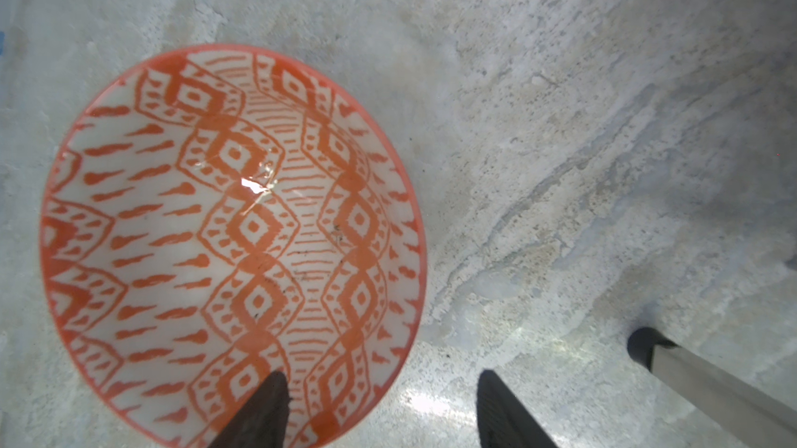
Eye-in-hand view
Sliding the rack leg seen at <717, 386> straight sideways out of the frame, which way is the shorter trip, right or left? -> right
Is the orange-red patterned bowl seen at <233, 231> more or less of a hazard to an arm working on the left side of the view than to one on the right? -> more
